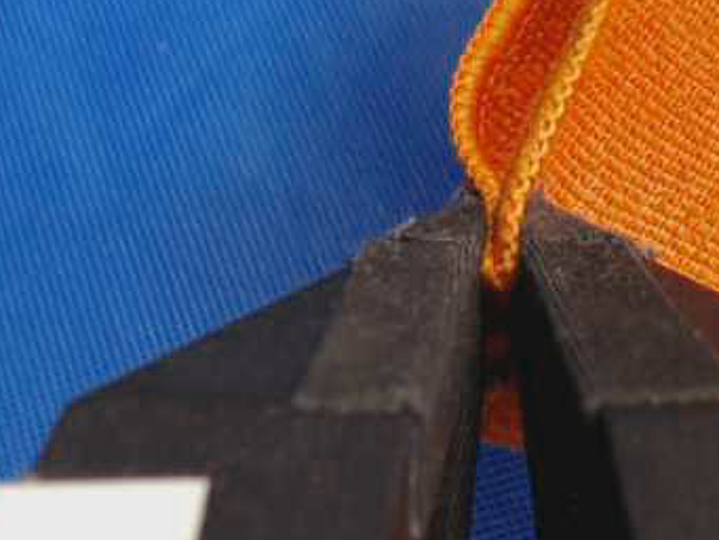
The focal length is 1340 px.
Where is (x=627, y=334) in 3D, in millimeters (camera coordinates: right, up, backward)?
(19, -5, -96)

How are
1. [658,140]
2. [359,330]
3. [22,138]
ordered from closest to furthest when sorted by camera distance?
[359,330]
[658,140]
[22,138]

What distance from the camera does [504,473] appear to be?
19.1cm

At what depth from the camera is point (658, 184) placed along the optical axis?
178 millimetres

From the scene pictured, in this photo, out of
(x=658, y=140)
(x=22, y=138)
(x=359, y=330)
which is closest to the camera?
(x=359, y=330)

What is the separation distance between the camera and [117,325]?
8.03 inches

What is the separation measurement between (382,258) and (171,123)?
0.336 ft

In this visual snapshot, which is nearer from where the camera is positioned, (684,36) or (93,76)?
(684,36)

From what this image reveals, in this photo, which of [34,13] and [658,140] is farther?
[34,13]

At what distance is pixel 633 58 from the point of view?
0.591ft

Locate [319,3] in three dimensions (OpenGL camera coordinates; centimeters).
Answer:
(-0.7, 4.4, -21.9)

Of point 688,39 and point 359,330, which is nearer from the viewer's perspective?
point 359,330

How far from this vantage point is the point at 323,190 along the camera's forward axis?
0.207 metres

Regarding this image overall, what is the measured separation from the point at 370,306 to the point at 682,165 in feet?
0.288

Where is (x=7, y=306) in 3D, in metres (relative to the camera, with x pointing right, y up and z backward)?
(-0.053, -0.005, -0.208)

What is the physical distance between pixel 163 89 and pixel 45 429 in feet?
0.185

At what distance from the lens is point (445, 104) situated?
0.208 metres

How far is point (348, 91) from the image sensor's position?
212 millimetres

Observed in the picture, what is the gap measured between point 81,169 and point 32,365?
3.2 cm

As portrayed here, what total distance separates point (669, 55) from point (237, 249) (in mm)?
71

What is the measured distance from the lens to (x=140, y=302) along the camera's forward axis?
0.205 metres

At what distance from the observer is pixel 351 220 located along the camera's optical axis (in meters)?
0.204

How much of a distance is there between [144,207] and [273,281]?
0.080 ft
